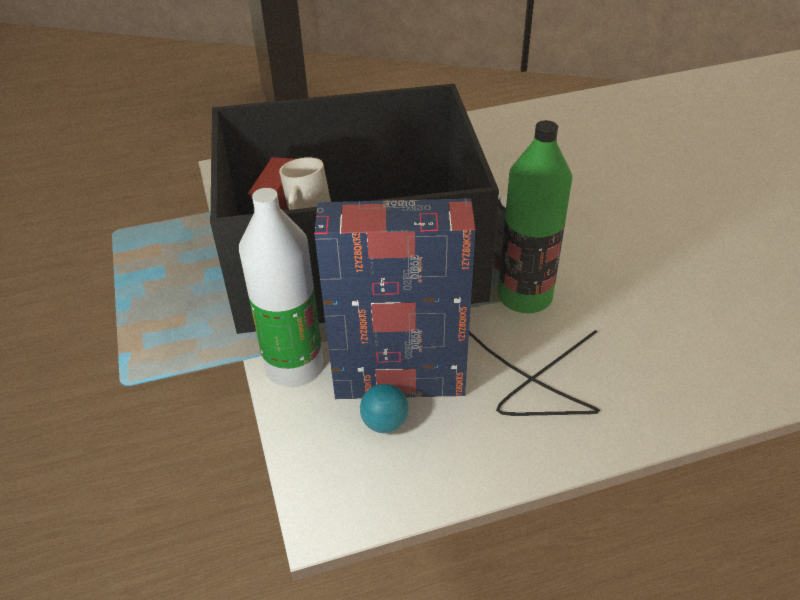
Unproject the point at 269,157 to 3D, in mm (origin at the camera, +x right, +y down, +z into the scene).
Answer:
(-223, -243, 1354)

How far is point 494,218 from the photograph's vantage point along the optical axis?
114.4 centimetres

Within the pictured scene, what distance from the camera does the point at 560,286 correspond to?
1289 millimetres

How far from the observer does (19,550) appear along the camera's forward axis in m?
1.873

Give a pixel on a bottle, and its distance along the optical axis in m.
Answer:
(534, 223), 1.118 m

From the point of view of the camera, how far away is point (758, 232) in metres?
1.376

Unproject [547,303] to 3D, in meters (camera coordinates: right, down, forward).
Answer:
(0.232, 0.005, 1.245)

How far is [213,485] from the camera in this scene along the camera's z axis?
199.0 centimetres

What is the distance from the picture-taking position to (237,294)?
116.7cm

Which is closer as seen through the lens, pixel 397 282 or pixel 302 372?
pixel 397 282

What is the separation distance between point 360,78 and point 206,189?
208.3 centimetres

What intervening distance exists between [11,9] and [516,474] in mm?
3806

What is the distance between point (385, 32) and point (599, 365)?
2.646 metres

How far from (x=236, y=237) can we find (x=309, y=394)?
0.246m

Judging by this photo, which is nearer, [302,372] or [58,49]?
[302,372]

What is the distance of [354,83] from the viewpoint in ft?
11.153

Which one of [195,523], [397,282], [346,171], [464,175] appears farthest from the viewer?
[195,523]

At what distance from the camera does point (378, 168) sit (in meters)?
1.405
